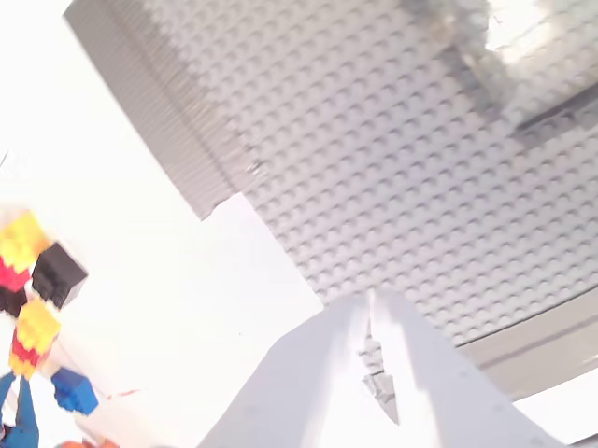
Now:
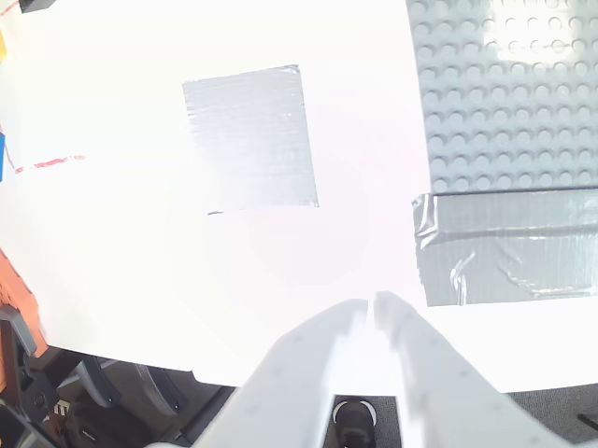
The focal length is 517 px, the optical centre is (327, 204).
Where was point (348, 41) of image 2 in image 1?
[270, 300]
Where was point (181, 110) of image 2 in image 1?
[195, 360]
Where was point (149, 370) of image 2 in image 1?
out of view
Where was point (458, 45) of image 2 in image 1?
[338, 282]
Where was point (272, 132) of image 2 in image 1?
[254, 363]
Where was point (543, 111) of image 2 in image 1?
[417, 304]
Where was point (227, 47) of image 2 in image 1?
[202, 318]
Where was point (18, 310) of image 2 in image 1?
out of view
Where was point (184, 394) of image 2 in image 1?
out of view
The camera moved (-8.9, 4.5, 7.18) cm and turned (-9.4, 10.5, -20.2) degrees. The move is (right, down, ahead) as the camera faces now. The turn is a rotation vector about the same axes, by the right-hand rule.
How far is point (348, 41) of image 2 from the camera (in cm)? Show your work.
In image 1: (270, 300)
Lens distortion: too large to triangulate
Estimated depth ≈ 17.5 cm
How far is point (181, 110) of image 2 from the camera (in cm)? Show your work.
In image 1: (195, 360)
Lens distortion: too large to triangulate
Estimated depth ≈ 20.2 cm
